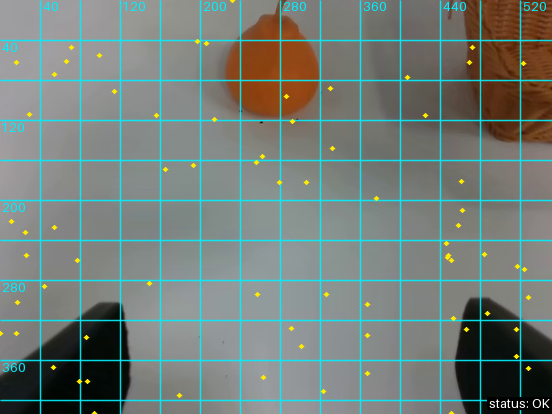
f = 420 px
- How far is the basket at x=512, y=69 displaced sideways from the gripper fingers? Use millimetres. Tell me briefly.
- 182 mm to the right, more or less.
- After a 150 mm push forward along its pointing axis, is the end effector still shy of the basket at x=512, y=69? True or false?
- True
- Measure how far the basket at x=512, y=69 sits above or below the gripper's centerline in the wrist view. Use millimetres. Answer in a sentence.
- That's 46 mm up, gripper frame.
